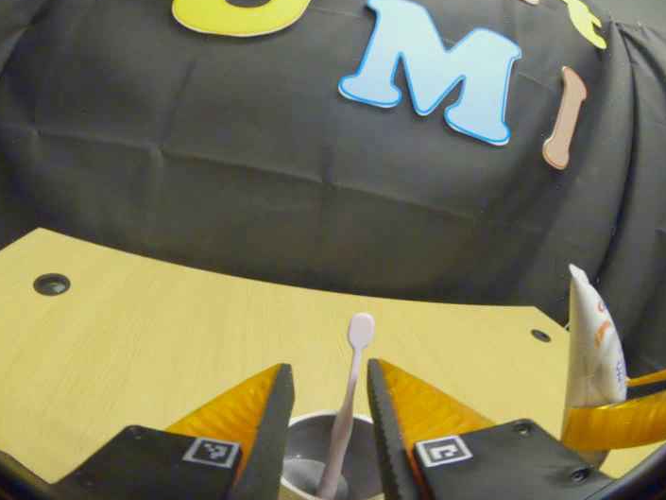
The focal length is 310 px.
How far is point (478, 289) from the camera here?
0.724m

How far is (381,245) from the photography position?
2.210ft

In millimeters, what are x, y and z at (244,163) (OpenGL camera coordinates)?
(-171, 188, -540)

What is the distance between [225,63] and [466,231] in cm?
70.2

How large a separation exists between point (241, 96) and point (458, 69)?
491 millimetres

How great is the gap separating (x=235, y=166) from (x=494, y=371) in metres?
0.608

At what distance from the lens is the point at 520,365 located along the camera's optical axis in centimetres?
40.5

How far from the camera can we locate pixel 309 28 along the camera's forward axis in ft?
1.508

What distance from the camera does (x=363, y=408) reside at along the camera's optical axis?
290 mm

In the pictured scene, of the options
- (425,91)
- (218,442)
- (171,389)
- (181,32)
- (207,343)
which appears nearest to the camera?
(218,442)

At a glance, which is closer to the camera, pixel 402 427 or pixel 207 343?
pixel 402 427

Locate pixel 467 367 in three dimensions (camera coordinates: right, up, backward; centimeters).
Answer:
(19.8, -20.0, -38.6)

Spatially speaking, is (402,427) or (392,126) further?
(392,126)

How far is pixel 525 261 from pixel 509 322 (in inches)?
8.95

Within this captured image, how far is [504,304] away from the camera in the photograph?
2.312 ft

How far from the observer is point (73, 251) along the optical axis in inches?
14.25

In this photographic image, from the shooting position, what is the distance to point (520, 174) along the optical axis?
2.121 ft

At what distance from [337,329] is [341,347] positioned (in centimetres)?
4.3

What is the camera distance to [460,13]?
0.474 m

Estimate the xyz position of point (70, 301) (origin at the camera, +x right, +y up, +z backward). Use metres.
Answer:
(-0.330, -0.085, -0.270)

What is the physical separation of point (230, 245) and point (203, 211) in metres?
0.097

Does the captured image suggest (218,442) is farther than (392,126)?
No

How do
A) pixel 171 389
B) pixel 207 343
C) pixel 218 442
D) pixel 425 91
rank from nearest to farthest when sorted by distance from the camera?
1. pixel 218 442
2. pixel 171 389
3. pixel 207 343
4. pixel 425 91
